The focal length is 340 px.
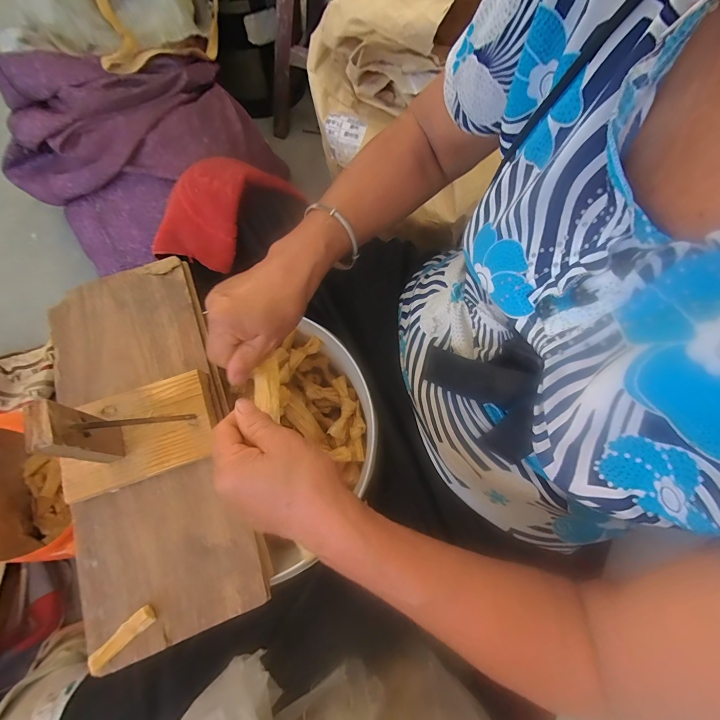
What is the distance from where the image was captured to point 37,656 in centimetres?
51.6

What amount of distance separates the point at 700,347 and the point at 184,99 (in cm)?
77.6

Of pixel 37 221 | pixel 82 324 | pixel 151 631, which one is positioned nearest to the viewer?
pixel 151 631

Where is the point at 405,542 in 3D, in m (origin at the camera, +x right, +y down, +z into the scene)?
(0.030, 0.120, 0.224)

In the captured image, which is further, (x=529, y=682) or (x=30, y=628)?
(x=30, y=628)

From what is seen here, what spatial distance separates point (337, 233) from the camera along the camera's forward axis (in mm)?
305

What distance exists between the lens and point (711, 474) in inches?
6.05

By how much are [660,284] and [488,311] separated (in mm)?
114

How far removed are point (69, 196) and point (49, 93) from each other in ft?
0.55

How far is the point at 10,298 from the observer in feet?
2.39

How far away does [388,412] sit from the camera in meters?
0.42

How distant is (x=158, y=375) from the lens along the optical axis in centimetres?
35.4

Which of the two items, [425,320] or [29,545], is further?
[29,545]

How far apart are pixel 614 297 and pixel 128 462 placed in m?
0.40

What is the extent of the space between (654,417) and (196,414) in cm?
35.0

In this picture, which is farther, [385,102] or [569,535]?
[385,102]

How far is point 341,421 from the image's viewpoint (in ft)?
1.49

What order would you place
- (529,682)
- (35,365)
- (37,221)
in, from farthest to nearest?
(37,221), (35,365), (529,682)

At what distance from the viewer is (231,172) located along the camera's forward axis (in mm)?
421

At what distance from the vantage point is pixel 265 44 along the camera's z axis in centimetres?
77.9

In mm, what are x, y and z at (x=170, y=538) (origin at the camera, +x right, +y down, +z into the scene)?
(-179, 169, 322)

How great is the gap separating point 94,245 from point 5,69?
11.34 inches

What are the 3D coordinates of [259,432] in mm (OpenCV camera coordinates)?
(-70, 51, 240)
